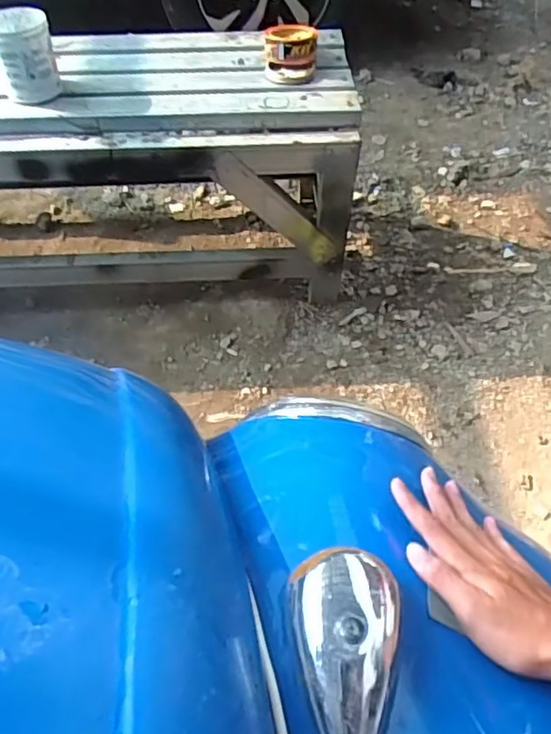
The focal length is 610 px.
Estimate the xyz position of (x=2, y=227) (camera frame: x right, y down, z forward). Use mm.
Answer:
(-735, -374, 1618)

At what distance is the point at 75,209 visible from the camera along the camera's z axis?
5.612 ft

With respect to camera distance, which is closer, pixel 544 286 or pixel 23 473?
pixel 23 473

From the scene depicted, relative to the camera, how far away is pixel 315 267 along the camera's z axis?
1459 mm

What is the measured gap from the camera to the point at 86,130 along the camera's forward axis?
3.721ft

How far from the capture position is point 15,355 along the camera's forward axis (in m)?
0.637

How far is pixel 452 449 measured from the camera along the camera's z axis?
1310 mm

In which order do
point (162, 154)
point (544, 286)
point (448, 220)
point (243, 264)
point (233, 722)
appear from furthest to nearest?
point (448, 220) → point (544, 286) → point (243, 264) → point (162, 154) → point (233, 722)

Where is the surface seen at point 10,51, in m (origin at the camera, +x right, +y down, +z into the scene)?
(-0.464, -0.553, 1.049)

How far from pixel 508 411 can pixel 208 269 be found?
29.66 inches

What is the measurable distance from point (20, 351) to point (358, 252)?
3.864 ft

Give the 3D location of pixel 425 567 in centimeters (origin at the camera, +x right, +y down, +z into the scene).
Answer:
(10.9, 14.6, 44.9)

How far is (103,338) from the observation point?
1445mm

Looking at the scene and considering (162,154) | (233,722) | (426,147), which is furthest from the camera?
(426,147)

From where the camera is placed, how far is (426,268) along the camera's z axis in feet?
5.353

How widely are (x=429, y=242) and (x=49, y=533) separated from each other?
1510mm

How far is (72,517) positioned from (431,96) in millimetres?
2076

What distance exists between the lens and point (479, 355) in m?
1.460

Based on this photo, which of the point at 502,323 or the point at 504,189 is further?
the point at 504,189

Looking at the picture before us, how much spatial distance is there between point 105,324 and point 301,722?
1.231 m

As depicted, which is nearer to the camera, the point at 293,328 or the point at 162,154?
the point at 162,154

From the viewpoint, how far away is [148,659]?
0.314m

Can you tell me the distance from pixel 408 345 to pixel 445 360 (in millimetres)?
95
